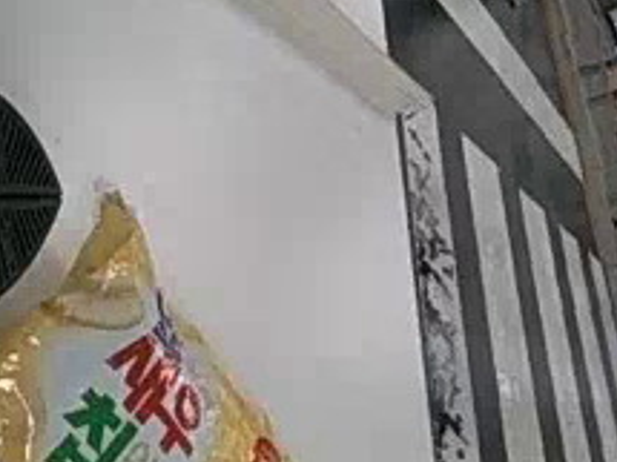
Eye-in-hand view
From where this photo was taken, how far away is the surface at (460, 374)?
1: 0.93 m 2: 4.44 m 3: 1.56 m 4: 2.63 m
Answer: 4
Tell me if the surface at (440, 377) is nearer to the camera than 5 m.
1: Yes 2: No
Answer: 1
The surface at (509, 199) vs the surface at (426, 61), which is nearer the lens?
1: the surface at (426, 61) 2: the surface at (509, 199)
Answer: 1
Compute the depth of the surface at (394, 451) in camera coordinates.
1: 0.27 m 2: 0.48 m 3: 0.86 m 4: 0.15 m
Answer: 2
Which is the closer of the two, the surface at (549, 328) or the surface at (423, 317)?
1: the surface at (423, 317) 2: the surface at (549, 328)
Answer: 1
